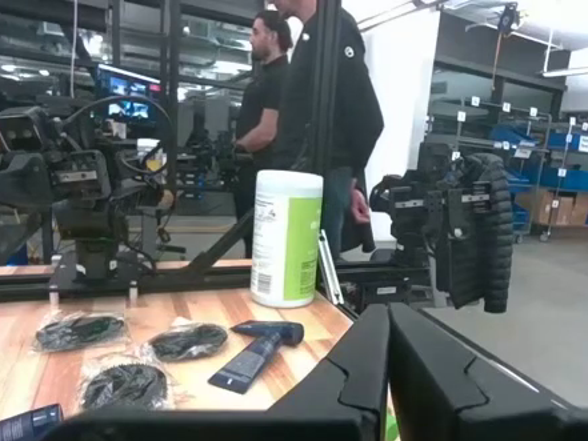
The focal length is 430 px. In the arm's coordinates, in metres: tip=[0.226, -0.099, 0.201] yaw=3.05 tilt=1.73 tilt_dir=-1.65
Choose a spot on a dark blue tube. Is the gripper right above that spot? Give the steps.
Dark blue tube: pixel (6, 439)
Where the gripper would land: below the picture
Gap right in the picture ≈ -0.274 m
Gap up in the picture ≈ 0.206 m
Picture right, in the arm's axes = (cos(yaw), sin(yaw)) = (cos(3.05), sin(3.05)) = (-0.996, 0.091)
Picture up, in the arm's axes = (-sin(yaw), cos(yaw)) = (-0.091, -0.996)
Move = gap right · picture right + gap up · picture up = -0.274 · (-0.996, 0.091) + 0.206 · (-0.091, -0.996) = (0.254, -0.230) m
Target = tip + move = (0.226, -0.099) + (0.254, -0.230) = (0.480, -0.329) m
Distance to move = √(0.254² + (-0.230)²) = 0.343 m
Lined up (within 0.02 m)? 0.343 ≥ 0.02, so no
